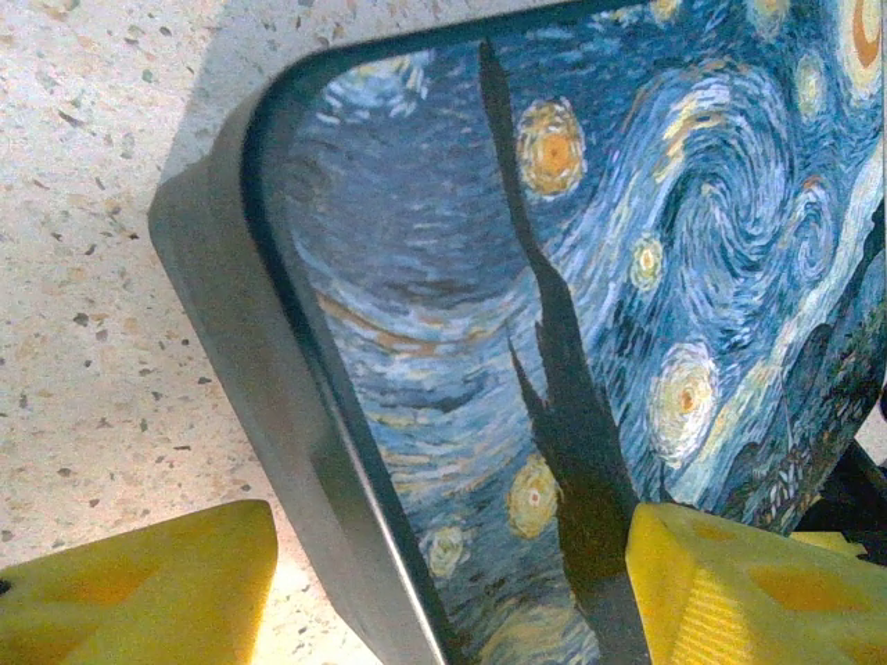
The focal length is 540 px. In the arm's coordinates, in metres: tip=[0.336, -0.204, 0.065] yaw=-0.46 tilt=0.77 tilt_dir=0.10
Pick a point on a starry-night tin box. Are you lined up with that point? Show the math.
Starry-night tin box: at (524, 276)
Spot straight below the gripper: (450, 529)
Gap right in the picture ≈ -0.006 m (as if seen from straight overhead; perspective puts the point's pixel right of the landing spot)
Gap up in the picture ≈ 0.043 m
Picture right, in the arm's axes = (cos(yaw), sin(yaw)) = (cos(-0.46), sin(-0.46)) = (0.896, -0.444)
Picture up, in the arm's axes = (-sin(yaw), cos(yaw)) = (0.444, 0.896)
Move = gap right × picture right + gap up × picture up = -0.006 × (0.896, -0.444) + 0.043 × (0.444, 0.896) = (0.014, 0.041) m
Goal = tip + move = (0.336, -0.204) + (0.014, 0.041) = (0.350, -0.163) m
Distance to move = √(0.014² + 0.041²) = 0.043 m
Lined up (within 0.02 m)? 0.043 ≥ 0.02, so no
